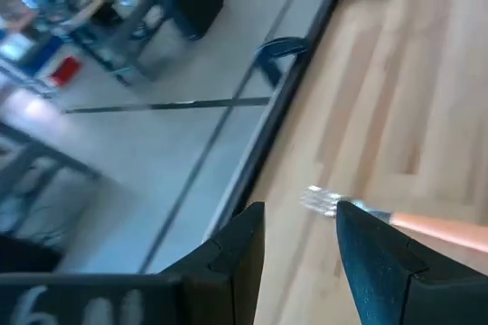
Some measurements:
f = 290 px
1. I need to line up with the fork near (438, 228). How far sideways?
12.2 cm to the right
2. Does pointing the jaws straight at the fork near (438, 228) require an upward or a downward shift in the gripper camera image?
down
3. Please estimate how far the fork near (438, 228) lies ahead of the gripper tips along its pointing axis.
11.0 cm
